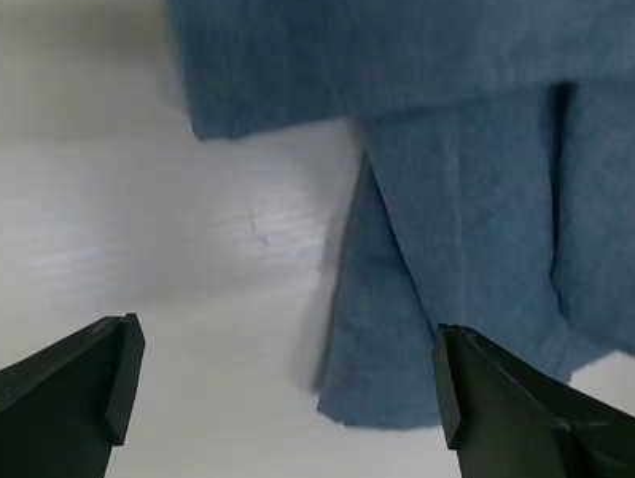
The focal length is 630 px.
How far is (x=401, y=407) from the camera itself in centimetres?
25.8

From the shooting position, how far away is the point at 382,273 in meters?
0.231

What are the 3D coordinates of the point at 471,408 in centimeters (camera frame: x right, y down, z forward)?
(3.1, 3.4, 12.5)

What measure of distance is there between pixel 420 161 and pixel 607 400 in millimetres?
257

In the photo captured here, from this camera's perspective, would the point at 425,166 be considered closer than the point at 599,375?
Yes

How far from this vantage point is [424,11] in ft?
0.578

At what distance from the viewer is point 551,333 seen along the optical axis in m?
0.277

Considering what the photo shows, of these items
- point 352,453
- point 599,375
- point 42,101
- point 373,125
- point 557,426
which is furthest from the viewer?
point 599,375

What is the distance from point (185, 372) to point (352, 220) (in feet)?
0.274

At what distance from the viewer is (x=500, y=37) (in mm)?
185

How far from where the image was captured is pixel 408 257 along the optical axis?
8.80 inches

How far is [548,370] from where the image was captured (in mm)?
296

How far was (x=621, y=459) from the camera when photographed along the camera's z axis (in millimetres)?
68

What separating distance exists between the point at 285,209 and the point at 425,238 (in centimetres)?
5.0

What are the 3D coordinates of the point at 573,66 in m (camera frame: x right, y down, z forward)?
(0.079, -0.053, 0.196)

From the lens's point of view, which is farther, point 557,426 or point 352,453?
point 352,453

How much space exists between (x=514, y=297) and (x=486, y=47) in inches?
4.40

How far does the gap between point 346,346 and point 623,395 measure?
0.236 meters

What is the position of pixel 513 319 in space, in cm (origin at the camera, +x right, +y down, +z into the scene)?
(8.3, 3.4, 26.4)

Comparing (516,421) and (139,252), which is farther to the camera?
(139,252)

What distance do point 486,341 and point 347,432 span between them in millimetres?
173

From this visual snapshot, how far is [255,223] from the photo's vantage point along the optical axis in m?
0.214

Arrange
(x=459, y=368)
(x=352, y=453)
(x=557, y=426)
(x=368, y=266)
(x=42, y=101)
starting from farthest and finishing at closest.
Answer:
(x=352, y=453), (x=368, y=266), (x=42, y=101), (x=459, y=368), (x=557, y=426)
